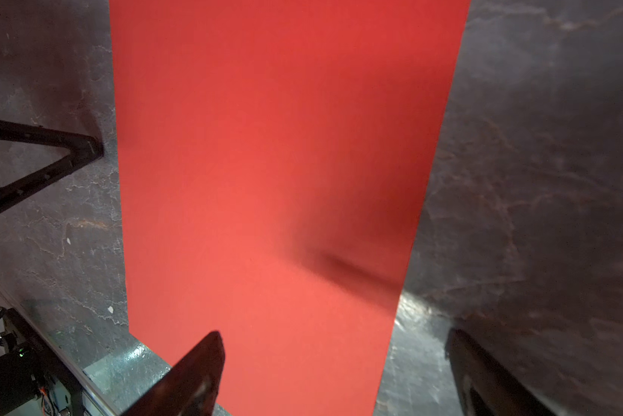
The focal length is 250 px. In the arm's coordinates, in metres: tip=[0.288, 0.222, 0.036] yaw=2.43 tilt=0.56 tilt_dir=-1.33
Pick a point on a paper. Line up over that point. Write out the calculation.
Paper: at (275, 159)
Where the gripper would land: (360, 314)
Gap right in the image ≈ -0.044 m
Gap up in the image ≈ 0.065 m
Image right, in the arm's axes = (cos(yaw), sin(yaw)) = (cos(2.43), sin(2.43)) = (-0.757, 0.653)
Image up, in the arm's axes = (-sin(yaw), cos(yaw)) = (-0.653, -0.757)
Move = gap right * image right + gap up * image up = -0.044 * (-0.757, 0.653) + 0.065 * (-0.653, -0.757) = (-0.009, -0.078) m
New position = tip + move = (0.288, 0.222) + (-0.009, -0.078) = (0.279, 0.144) m
Distance to move = sqrt((-0.009)^2 + (-0.078)^2) = 0.079 m
Lined up before the move (within 0.02 m)? 0.079 >= 0.02, so no
